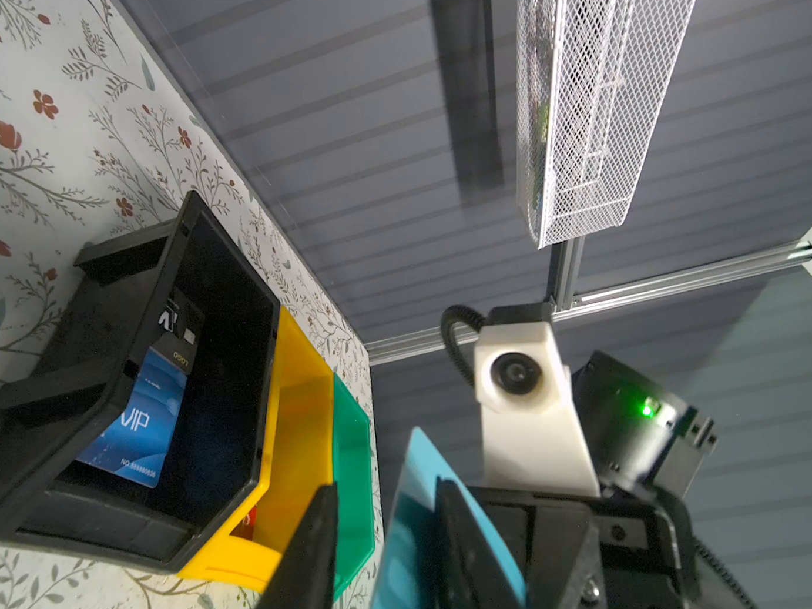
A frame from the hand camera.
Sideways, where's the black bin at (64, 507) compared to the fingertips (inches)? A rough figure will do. 6 to the left
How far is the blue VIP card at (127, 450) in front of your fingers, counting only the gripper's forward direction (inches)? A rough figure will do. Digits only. 4
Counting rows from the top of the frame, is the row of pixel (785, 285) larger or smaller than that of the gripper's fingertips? Smaller.
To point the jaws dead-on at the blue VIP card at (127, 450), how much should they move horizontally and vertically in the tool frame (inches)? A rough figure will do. 6 to the left; 4 down
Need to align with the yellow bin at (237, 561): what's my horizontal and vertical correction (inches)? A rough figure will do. 4 to the left; 8 down
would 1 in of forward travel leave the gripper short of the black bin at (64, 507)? Yes.
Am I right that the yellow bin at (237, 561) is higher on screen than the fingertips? No.
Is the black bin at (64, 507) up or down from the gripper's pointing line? down
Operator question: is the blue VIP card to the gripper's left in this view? Yes.
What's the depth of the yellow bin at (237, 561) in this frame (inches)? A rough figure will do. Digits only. 11
